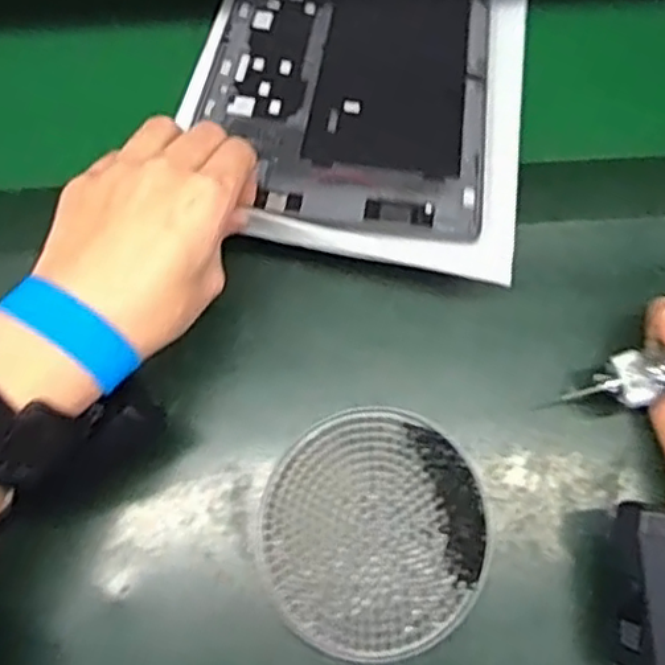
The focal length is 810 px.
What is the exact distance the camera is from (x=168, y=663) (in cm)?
42.3

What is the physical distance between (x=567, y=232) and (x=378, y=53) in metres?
0.16

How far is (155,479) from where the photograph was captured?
448 mm

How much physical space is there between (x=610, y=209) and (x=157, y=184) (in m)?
0.27

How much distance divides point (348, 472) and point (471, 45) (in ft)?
0.88

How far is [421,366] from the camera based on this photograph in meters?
0.46

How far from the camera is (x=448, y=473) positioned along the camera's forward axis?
0.44 metres

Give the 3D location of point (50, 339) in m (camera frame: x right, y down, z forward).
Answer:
(-0.114, -0.001, 0.345)

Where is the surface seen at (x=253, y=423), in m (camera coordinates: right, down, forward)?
(-0.041, 0.045, 0.456)

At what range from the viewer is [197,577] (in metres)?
0.43

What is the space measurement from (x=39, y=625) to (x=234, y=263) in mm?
195

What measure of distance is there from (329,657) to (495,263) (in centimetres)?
20.6

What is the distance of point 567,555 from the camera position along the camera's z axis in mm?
436

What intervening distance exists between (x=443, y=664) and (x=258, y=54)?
0.35 m

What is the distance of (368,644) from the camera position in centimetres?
42.4

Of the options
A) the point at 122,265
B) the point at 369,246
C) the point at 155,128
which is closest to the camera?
the point at 122,265

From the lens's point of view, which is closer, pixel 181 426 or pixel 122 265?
pixel 122 265

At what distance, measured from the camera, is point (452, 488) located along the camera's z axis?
436 mm

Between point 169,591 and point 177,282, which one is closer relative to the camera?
point 177,282

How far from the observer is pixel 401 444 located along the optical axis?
0.44 m

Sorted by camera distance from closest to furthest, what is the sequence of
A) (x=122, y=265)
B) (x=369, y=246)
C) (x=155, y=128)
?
1. (x=122, y=265)
2. (x=155, y=128)
3. (x=369, y=246)

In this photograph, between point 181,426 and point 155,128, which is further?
point 181,426

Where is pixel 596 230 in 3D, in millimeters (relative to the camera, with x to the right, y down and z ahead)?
(158, -62, 470)
